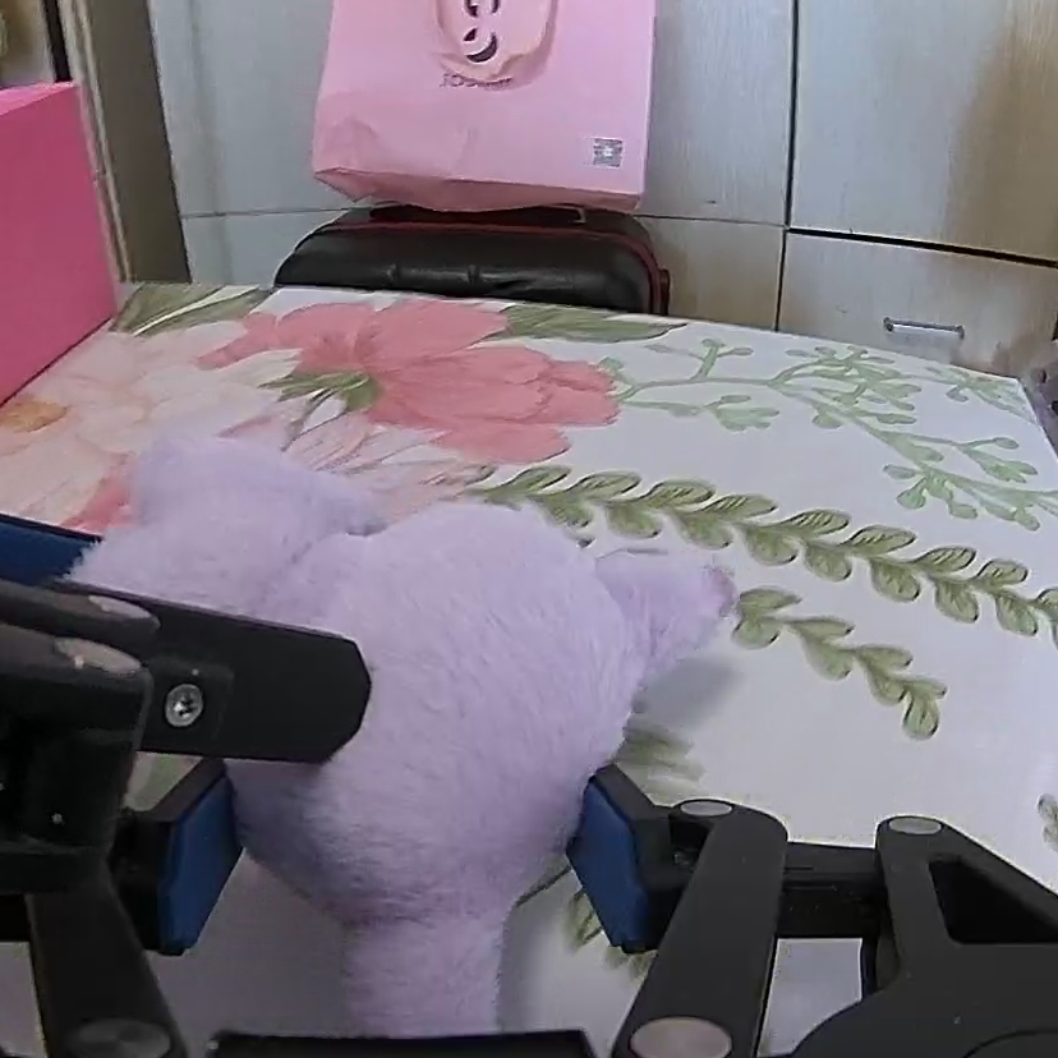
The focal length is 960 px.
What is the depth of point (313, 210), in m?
1.04
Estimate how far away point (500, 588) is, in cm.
13.7
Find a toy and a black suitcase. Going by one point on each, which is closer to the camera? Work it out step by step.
Toy: at (513, 649), depth ≈ 13.2 cm
Black suitcase: at (570, 257), depth ≈ 81.0 cm
Compare the depths: 13.2 < 81.0
Closer to the camera: toy
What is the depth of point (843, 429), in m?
0.30
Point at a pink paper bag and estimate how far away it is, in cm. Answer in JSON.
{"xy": [492, 67], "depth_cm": 78.6}
